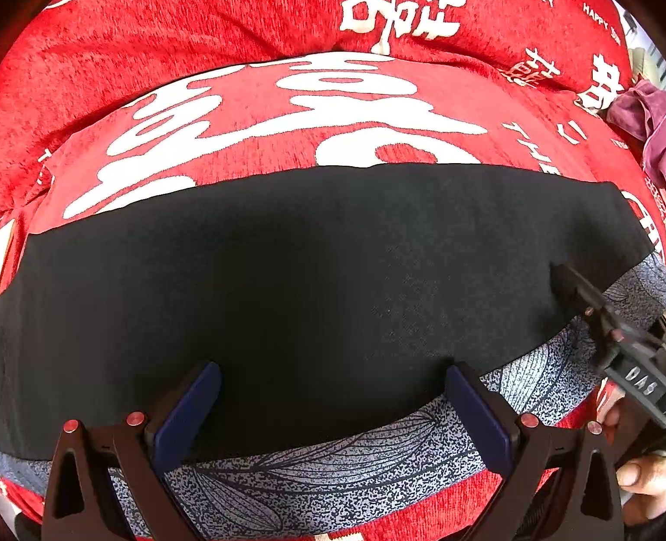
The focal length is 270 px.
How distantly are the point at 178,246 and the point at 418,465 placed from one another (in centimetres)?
14.8

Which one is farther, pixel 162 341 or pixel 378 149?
pixel 378 149

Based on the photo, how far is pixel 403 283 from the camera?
0.113 m

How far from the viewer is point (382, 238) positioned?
0.118 meters

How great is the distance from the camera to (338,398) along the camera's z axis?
0.319 ft

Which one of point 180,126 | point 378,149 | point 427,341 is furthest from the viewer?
point 180,126

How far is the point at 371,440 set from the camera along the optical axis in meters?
0.094

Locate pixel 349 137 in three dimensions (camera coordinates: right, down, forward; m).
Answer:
(0.011, -0.095, 0.173)

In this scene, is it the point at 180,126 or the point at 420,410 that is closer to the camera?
the point at 420,410

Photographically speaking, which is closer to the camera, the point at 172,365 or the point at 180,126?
the point at 172,365

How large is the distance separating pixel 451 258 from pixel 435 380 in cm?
5.7

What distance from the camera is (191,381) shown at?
78mm

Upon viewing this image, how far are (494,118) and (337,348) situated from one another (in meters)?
0.286

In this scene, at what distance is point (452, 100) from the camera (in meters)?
0.224

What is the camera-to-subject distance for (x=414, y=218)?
12.2 centimetres

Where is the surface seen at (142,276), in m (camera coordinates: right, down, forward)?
(-0.090, 0.002, 0.104)

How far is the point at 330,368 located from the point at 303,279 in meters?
0.038

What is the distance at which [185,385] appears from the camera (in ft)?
0.249

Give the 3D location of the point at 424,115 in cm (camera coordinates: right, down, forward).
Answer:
(7.9, -13.7, 19.6)

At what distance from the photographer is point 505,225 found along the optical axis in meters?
0.127

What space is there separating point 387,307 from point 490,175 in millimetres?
107

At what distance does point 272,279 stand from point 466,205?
105mm

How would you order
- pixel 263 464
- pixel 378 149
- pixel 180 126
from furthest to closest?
pixel 180 126 > pixel 378 149 > pixel 263 464
